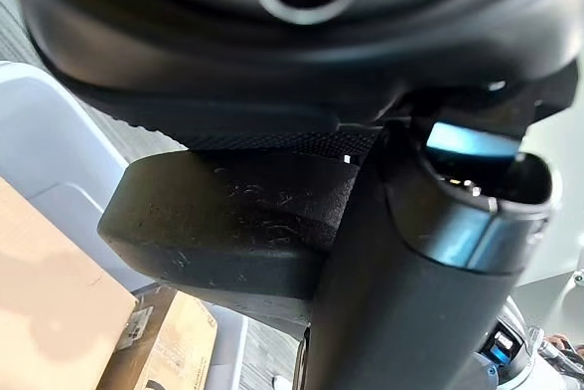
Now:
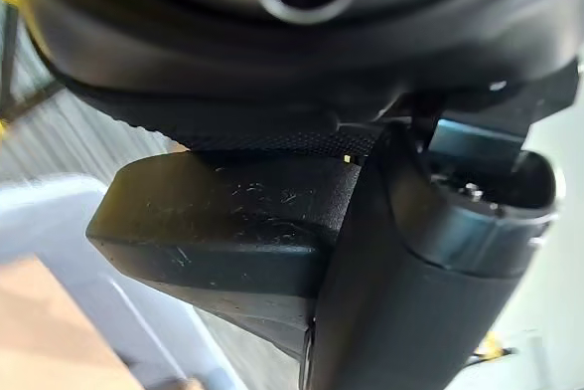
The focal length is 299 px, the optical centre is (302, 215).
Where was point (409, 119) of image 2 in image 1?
on the gripper
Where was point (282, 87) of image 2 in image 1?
on the gripper
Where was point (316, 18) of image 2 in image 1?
on the gripper
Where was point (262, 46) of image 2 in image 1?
on the gripper
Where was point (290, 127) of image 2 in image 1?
on the gripper
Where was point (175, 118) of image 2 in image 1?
on the gripper
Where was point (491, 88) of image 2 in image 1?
on the gripper
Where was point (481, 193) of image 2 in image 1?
on the gripper
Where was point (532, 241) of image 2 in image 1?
on the gripper
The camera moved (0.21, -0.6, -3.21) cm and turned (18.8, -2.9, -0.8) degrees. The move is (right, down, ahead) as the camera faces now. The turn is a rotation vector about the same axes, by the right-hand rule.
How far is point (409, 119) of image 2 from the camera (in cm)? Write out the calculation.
In image 1: it moves with the camera, so can't triangulate
Depth ≈ 6.5 cm
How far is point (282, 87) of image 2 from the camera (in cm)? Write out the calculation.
In image 1: it moves with the camera, so can't triangulate
Depth ≈ 6.1 cm
